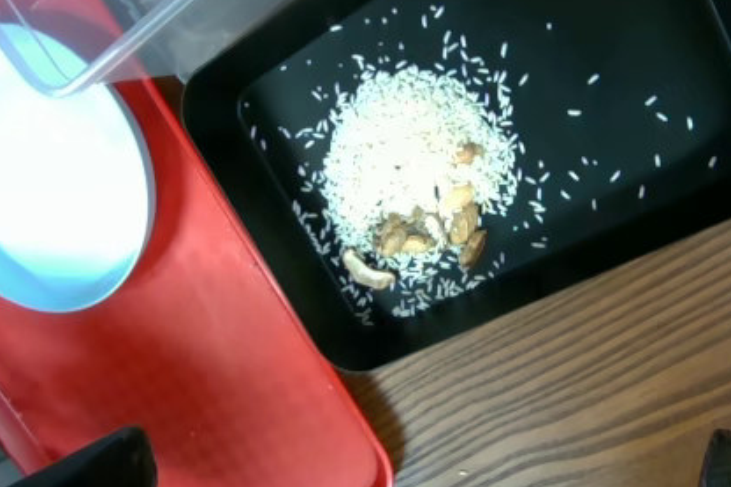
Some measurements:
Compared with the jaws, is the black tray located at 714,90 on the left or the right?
right

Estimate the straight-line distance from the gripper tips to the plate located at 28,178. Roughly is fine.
40 centimetres

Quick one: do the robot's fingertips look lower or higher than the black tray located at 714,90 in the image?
lower

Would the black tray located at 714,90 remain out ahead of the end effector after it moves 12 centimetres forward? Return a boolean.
true

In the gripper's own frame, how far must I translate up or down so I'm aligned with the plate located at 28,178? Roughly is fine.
4 centimetres down

